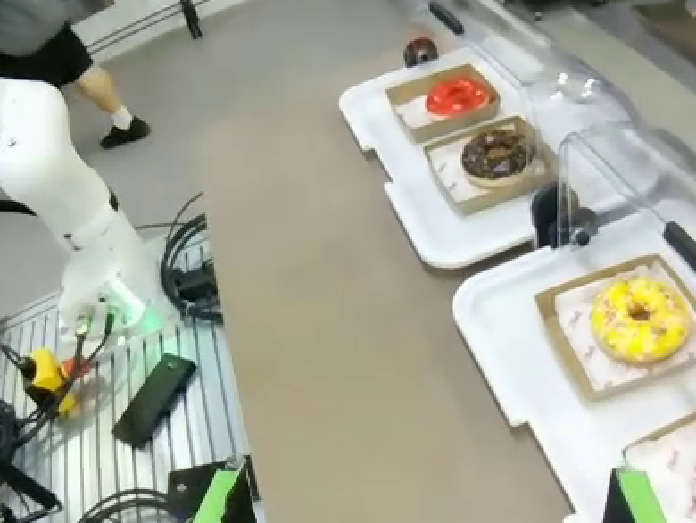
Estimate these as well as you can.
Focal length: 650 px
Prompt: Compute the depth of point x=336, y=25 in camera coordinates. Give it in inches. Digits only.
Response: 122.6

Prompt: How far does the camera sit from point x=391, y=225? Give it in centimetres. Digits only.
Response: 79.6

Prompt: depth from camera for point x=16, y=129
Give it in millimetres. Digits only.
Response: 765

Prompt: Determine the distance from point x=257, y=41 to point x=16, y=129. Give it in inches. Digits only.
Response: 104.1

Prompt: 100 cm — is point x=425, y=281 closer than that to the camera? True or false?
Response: True

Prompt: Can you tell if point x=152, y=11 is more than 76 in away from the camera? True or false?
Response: True

